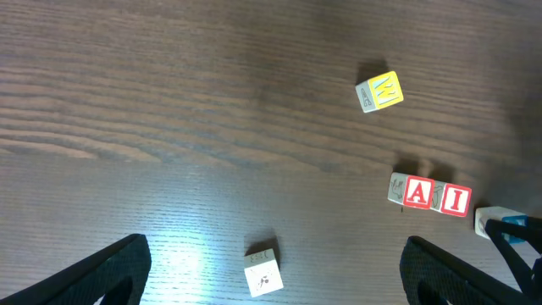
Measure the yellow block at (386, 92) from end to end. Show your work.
True size ≈ 3.0 cm
Edge pixels: (381, 75), (390, 105)
Size in the image = √((390 - 381)² + (105 - 75)²) = 31 px
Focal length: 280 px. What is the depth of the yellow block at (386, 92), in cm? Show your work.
Depth = focal length × true size / size in the image = 280 × 3.0 / 31 = 27.1 cm
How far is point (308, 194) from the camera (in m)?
0.286
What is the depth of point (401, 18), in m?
0.291
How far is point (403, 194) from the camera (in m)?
0.267
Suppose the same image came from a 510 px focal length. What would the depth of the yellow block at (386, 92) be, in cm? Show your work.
Depth = focal length × true size / size in the image = 510 × 3.0 / 31 = 49.4 cm
